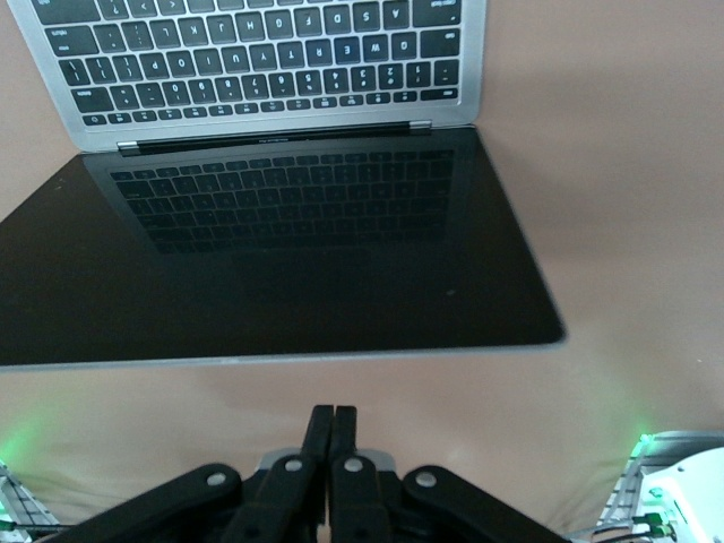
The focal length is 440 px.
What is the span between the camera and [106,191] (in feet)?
0.93

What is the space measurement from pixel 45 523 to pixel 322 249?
754 mm

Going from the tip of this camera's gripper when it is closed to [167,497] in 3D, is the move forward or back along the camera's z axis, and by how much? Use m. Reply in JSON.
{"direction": "back", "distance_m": 0.062}

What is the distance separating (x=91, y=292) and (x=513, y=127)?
11.53 inches

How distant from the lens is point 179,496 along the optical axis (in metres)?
0.10

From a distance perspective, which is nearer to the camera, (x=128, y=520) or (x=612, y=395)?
(x=128, y=520)

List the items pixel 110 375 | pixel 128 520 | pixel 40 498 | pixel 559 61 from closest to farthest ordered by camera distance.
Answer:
pixel 128 520 < pixel 559 61 < pixel 110 375 < pixel 40 498

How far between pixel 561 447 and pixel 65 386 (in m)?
0.60

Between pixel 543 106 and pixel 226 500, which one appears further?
pixel 543 106

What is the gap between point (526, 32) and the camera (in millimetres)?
289

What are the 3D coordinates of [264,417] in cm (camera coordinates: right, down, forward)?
(-11.9, 17.1, 51.7)

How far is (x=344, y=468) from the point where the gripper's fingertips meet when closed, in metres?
0.05

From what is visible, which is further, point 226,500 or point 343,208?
point 343,208

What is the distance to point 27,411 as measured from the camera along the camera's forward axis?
515mm

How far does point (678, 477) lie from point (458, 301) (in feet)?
1.81

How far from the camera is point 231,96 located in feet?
1.01

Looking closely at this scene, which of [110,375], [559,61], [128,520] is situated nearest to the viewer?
[128,520]

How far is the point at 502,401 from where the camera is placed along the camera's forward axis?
49.8 cm

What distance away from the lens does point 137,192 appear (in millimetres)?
281

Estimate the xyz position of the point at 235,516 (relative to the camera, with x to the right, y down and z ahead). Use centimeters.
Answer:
(-2.7, 5.1, 9.0)

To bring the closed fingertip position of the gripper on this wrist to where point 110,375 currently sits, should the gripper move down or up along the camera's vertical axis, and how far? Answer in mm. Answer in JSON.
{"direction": "down", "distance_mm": 52}

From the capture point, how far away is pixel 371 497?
0.10 metres

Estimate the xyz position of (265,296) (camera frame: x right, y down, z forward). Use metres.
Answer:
(-0.044, 0.011, 0.196)

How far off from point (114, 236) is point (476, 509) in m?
0.23

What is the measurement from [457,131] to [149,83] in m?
0.22

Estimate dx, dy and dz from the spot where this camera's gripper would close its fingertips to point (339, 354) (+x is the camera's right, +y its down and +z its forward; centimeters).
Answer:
(0.1, -2.8, 0.5)

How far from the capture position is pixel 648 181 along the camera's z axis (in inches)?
13.71
